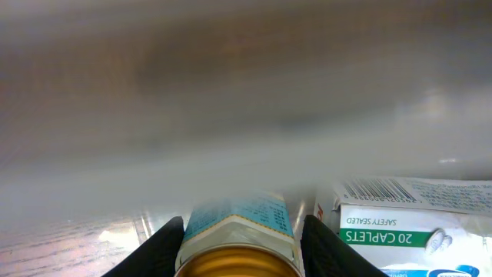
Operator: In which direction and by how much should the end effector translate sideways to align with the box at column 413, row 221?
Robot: right: 0.057 m
